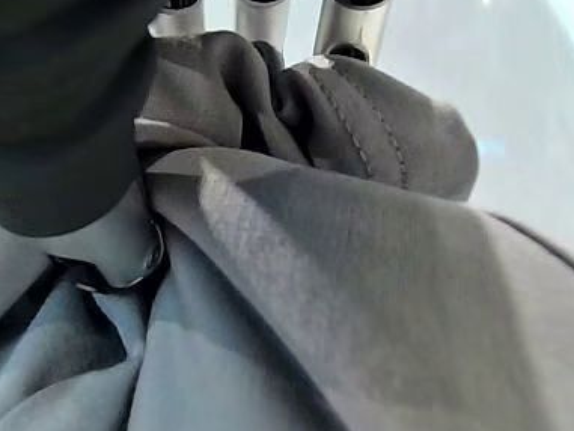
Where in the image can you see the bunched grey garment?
[330, 318]

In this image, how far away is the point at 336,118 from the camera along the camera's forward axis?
102mm

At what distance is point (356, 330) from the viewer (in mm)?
65

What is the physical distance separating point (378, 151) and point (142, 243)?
0.05m

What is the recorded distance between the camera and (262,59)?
10.8cm

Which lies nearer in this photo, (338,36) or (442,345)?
(442,345)

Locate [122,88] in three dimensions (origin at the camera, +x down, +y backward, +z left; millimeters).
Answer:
(-17, -59, 21)

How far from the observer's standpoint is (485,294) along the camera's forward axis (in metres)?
0.07

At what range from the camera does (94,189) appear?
0.212 feet

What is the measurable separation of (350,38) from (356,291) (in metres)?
0.09

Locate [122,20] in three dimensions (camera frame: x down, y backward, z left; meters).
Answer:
(-0.023, -0.053, 0.019)

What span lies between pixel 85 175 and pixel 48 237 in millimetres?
15

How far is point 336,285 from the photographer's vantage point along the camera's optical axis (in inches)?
2.69

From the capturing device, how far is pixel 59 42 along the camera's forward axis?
4.7 cm

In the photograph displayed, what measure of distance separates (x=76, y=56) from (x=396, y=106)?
0.07 m

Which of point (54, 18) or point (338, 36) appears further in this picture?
point (338, 36)

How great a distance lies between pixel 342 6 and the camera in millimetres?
124
